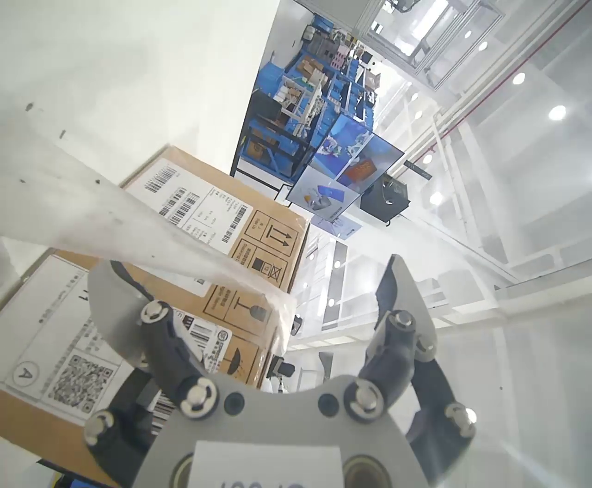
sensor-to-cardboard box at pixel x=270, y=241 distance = 7.9 inches.
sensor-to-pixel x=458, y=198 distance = 165.8 inches.
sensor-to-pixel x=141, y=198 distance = 6.8 inches.
